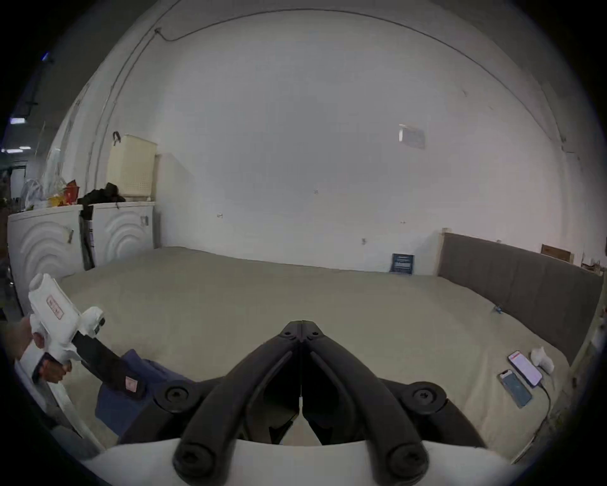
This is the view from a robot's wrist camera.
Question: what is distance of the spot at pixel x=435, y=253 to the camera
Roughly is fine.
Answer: Roughly 108 centimeters.

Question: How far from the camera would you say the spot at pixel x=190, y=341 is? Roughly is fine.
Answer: About 33 centimeters from the camera.

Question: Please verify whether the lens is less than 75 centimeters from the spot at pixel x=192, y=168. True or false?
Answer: false

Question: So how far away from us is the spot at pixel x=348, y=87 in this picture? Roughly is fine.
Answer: Somewhere near 94 centimeters.

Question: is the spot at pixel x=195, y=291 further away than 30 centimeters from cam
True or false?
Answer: true

